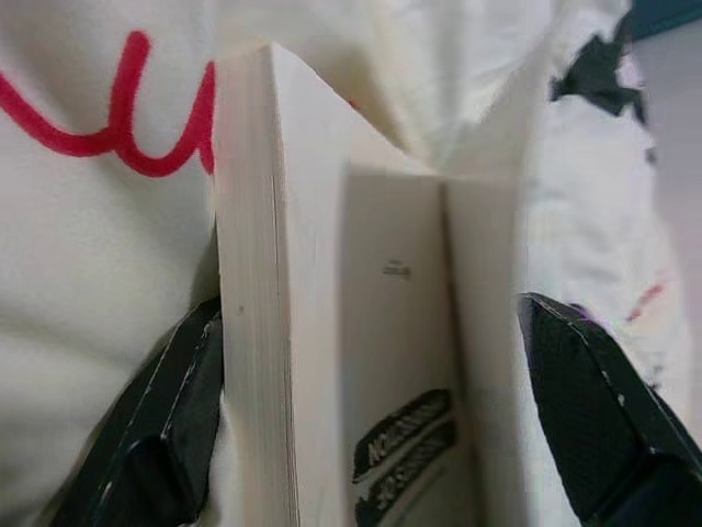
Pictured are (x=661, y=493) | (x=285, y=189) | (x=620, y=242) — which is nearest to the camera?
(x=661, y=493)

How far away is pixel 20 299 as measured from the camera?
0.224 ft

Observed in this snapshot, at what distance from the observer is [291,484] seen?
0.085m

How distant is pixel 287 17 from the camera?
111 mm

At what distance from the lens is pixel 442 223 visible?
0.146 metres

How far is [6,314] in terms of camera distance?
6.8cm

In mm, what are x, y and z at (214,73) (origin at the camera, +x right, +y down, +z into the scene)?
(-29, -39, 91)

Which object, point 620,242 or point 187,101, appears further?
point 620,242

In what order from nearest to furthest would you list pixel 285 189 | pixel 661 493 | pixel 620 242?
pixel 661 493
pixel 285 189
pixel 620 242

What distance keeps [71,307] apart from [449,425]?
0.104 meters

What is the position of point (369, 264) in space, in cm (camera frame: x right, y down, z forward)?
(0.4, 0.0, 11.3)

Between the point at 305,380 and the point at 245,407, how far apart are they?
0.043 feet

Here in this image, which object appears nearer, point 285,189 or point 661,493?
point 661,493

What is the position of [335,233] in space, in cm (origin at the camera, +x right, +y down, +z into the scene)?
(-0.4, -0.7, 10.0)

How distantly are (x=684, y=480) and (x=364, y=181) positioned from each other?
3.33 inches

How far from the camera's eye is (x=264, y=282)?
0.087 m

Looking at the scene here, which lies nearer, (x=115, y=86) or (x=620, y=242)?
(x=115, y=86)

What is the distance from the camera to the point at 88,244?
2.87 inches

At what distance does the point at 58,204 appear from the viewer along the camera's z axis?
2.82 inches

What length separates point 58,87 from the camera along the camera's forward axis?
0.228 ft

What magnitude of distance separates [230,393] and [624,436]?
0.070 meters

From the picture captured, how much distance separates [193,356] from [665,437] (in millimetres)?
77

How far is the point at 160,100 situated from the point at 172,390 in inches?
1.98
